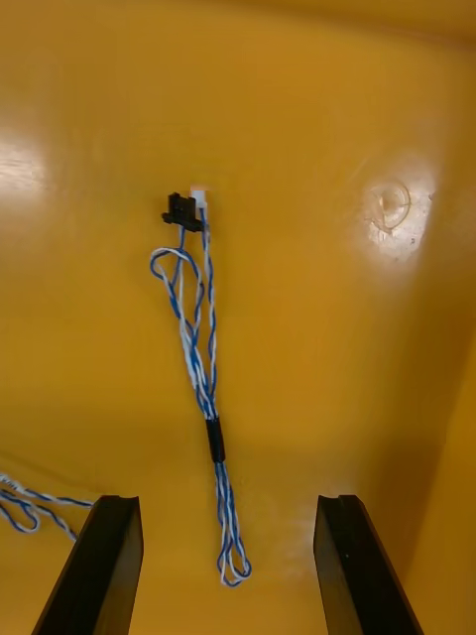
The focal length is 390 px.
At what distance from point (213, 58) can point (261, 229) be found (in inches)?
2.28

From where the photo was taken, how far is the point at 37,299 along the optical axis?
0.140 m

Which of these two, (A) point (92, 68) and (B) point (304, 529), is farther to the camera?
(B) point (304, 529)

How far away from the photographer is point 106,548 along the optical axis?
0.085 metres

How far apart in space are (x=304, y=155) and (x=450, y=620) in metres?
0.206

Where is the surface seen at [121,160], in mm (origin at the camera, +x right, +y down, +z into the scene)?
(-37, -53, 132)

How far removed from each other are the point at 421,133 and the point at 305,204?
0.155 ft

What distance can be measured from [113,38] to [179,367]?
4.44 inches

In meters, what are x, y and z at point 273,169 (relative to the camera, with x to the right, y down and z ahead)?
(0.015, -0.051, 0.135)

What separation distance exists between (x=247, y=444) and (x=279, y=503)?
0.030m

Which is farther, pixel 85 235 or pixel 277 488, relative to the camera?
pixel 277 488

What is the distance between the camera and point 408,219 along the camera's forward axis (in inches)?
5.56

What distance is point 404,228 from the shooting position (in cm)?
14.2

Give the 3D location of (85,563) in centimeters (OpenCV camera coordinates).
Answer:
(-3.0, 5.1, 8.1)

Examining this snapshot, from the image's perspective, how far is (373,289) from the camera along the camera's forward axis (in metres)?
0.146

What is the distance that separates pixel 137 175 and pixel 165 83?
1.21 inches

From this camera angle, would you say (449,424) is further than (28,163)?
Yes

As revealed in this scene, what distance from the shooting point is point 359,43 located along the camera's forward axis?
0.129m

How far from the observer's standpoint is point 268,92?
13.0 centimetres

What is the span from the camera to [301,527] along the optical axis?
0.164m

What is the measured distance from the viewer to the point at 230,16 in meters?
0.125
